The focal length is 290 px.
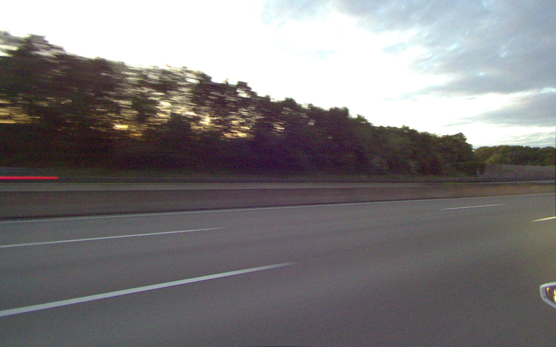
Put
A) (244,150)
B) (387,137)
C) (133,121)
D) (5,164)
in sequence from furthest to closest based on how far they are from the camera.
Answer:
(387,137) > (244,150) > (133,121) > (5,164)

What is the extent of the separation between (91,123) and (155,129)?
6.92 metres

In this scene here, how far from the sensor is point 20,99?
28.1 metres

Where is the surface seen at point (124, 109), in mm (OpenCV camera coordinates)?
(-17891, -7296, 32712)

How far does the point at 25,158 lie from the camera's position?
28.3 metres

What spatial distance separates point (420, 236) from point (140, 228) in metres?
7.27

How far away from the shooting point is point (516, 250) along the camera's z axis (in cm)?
598

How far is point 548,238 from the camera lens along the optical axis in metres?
7.28

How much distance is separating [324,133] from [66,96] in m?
38.0

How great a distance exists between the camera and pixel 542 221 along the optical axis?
1037 cm

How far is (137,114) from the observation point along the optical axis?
33.1 m

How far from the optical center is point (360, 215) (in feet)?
35.6

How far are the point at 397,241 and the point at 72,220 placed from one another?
9319 millimetres

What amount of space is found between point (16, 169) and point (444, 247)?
115ft

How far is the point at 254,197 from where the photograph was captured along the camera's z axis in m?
13.2

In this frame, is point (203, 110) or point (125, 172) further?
point (203, 110)

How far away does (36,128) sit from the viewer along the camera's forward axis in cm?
2938

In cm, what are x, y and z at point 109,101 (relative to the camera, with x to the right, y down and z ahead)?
(-1877, -786, 3134)

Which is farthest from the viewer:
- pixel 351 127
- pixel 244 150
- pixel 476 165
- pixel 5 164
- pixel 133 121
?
pixel 476 165

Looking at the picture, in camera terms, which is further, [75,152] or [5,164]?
[75,152]

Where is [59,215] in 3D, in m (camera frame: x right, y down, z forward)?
(-7.19, 1.25, 9.30)

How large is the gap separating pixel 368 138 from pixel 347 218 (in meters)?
49.0

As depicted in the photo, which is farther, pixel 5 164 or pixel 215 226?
pixel 5 164
